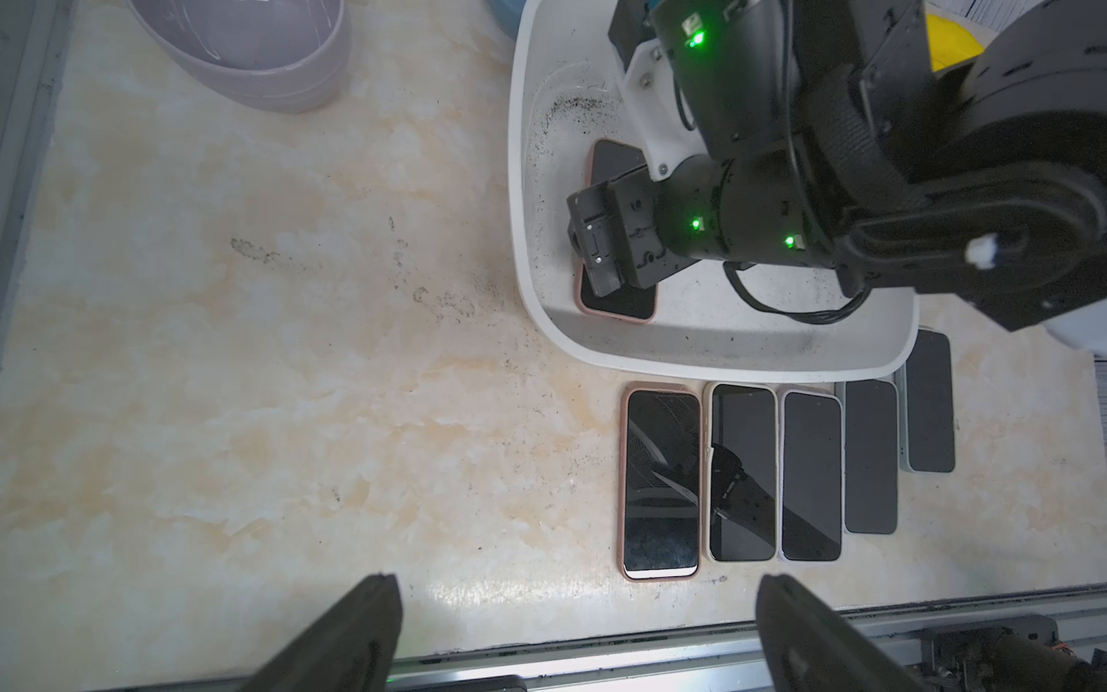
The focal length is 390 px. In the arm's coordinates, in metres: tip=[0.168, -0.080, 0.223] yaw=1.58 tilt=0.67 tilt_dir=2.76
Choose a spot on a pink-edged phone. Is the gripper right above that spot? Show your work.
Pink-edged phone: pixel (613, 157)
Spot straight below the gripper: (484, 470)
Offset right in the picture ≈ 0.105 m
Offset up in the picture ≈ 0.251 m
Picture right, in the arm's axes = (cos(yaw), sin(yaw)) = (cos(1.58), sin(1.58)) = (-0.009, 1.000)
Picture up, in the arm's axes = (-sin(yaw), cos(yaw)) = (-1.000, -0.009)
Move = offset right * picture right + offset up * picture up = 0.105 * (-0.009, 1.000) + 0.251 * (-1.000, -0.009) = (-0.252, 0.103) m
Goal = tip + move = (0.168, -0.080) + (-0.252, 0.103) = (-0.084, 0.023) m
Length of the move = sqrt((-0.252)^2 + 0.103^2) = 0.272 m
Lined up (within 0.02 m)? 0.272 >= 0.02, so no
